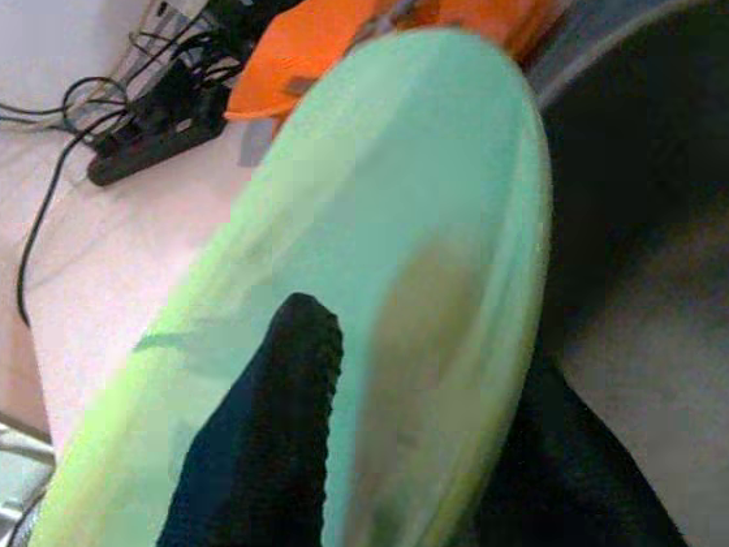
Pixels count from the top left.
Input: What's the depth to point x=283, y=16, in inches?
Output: About 17.4 in.
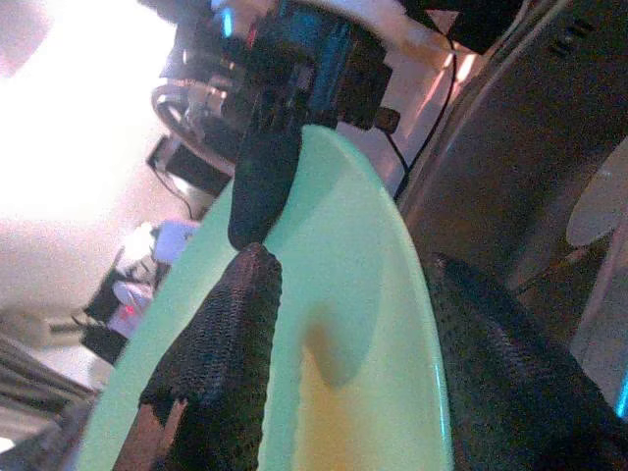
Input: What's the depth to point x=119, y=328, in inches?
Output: About 24.4 in.
